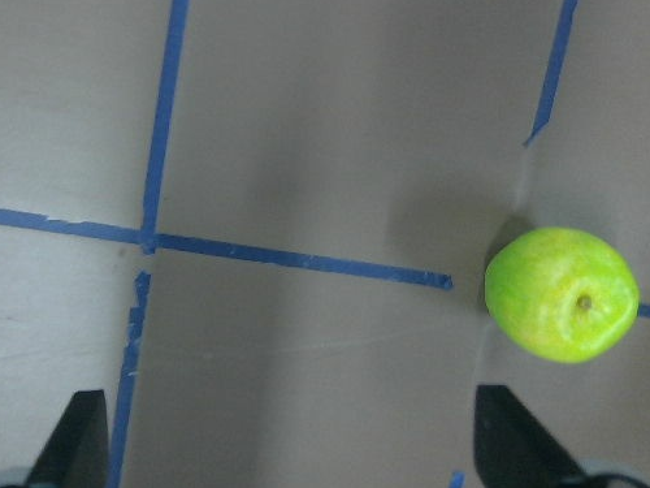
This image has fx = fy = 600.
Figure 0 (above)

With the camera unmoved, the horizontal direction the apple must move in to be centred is left.
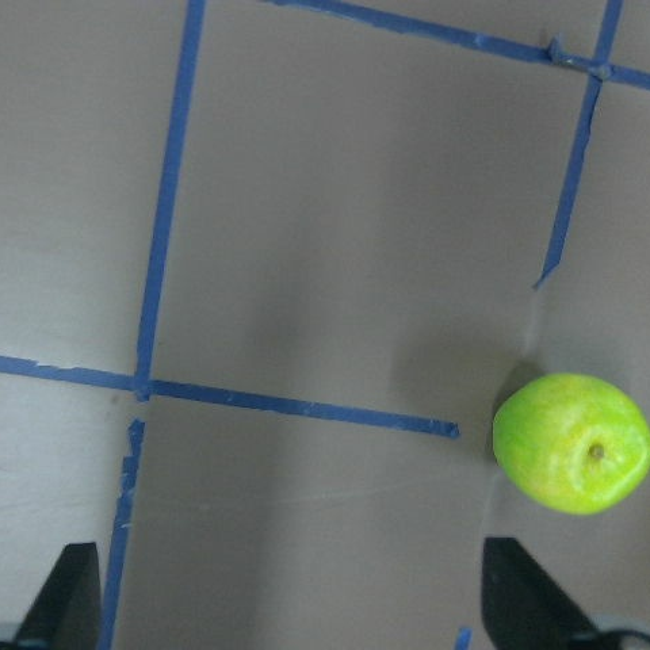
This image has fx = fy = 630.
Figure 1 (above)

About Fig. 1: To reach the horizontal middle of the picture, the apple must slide left.
